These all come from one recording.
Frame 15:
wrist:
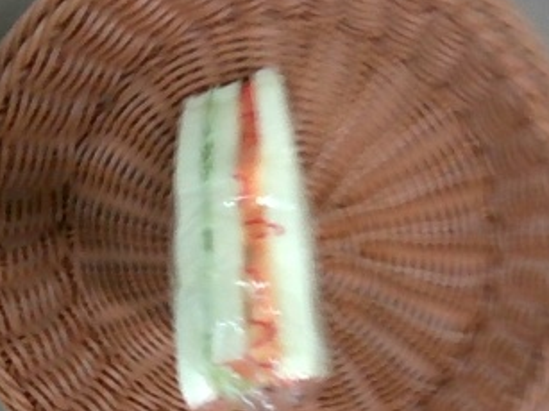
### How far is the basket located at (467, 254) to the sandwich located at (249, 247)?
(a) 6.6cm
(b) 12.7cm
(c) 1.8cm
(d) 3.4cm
(b) 12.7cm

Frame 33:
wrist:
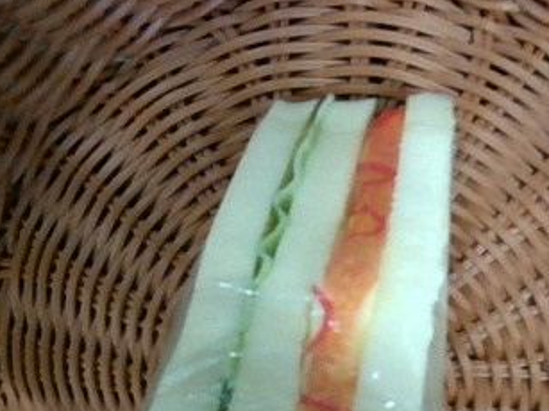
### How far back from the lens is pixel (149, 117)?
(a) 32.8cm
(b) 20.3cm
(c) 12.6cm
(b) 20.3cm

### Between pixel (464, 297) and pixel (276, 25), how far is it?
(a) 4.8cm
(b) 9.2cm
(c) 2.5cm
(b) 9.2cm

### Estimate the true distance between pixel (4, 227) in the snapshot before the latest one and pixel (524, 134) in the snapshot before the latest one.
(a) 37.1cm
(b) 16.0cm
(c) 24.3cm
(c) 24.3cm

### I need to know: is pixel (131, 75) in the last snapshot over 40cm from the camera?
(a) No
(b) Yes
(a) No

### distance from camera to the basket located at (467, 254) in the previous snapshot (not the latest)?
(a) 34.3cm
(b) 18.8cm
(a) 34.3cm

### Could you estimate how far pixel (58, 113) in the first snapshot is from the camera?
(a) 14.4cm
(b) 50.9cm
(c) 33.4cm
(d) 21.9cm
(c) 33.4cm

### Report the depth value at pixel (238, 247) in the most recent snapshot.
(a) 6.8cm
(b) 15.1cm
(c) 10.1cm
(b) 15.1cm

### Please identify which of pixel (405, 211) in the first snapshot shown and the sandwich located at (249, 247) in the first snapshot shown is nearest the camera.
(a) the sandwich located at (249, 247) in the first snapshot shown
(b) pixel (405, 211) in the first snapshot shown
(a) the sandwich located at (249, 247) in the first snapshot shown

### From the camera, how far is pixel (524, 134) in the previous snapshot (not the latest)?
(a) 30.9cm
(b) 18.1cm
(a) 30.9cm

